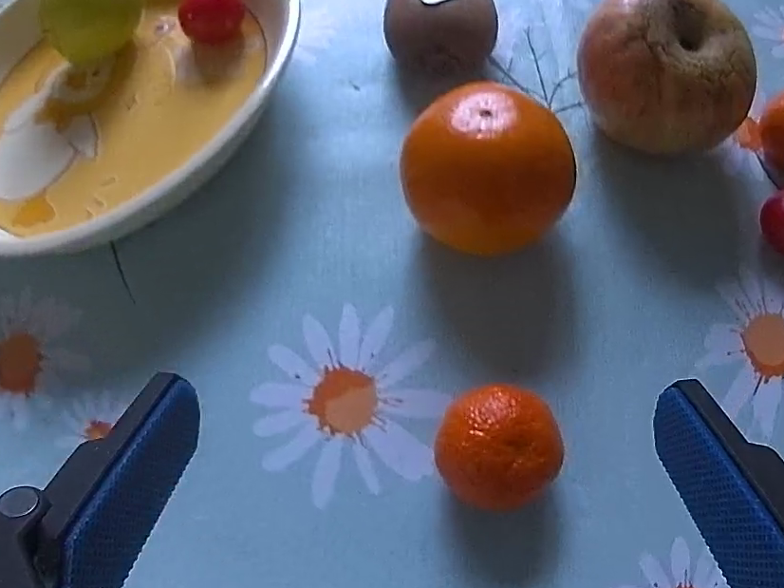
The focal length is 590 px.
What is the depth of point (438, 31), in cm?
23.0
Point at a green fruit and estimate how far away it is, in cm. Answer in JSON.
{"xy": [93, 9], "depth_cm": 22.4}
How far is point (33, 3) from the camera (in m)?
0.258
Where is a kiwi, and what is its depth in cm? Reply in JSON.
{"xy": [439, 23], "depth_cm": 22.9}
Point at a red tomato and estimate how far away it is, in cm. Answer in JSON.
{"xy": [212, 13], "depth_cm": 24.2}
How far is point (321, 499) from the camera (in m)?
0.163
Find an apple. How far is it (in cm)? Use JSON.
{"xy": [667, 66], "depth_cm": 18.5}
